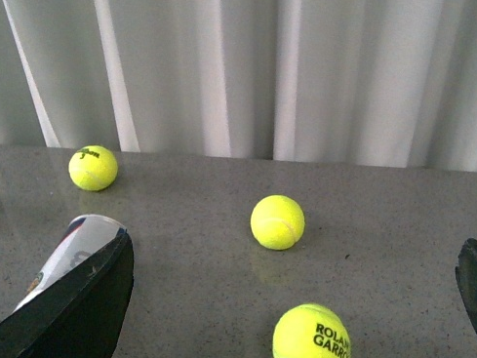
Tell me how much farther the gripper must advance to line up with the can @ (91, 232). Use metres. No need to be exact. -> 0.23 metres
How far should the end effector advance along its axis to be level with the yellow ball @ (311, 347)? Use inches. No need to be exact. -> 4 inches
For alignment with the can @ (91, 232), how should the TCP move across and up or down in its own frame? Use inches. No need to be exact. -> 7 inches to the left, then 8 inches down
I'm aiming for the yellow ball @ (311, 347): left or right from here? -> Right
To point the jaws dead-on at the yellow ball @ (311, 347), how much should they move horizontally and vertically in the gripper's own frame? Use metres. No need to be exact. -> 0.03 metres to the right, then 0.21 metres down
